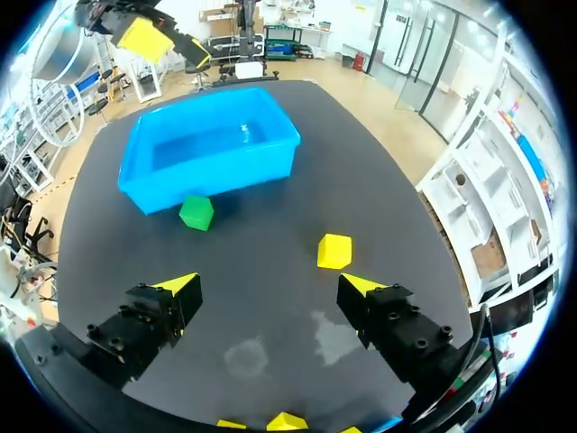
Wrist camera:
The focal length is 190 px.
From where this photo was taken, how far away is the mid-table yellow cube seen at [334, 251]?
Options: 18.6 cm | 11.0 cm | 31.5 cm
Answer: 18.6 cm
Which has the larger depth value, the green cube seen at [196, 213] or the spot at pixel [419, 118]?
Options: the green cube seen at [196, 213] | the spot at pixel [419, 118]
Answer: the spot at pixel [419, 118]
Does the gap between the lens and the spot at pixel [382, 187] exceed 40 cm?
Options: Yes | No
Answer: No
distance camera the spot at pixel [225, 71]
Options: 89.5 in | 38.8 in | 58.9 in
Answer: 89.5 in
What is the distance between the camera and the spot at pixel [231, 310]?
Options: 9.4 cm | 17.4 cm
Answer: 17.4 cm
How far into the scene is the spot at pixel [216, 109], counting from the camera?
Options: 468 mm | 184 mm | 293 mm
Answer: 293 mm
